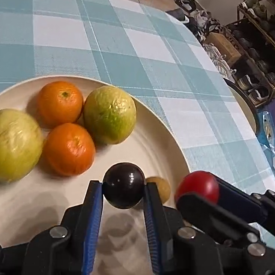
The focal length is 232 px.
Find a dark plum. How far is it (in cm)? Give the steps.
Pixel: (123, 185)
Endpoints: (123, 162), (123, 209)
Span in the image = 209 - 162 = 47 px
Actual span ≈ 2.7 cm
Depth = focal length * actual span / span in the image = 232 * 2.7 / 47 = 13.3 cm
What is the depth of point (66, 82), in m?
0.214
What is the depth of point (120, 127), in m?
0.210
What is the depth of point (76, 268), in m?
0.064
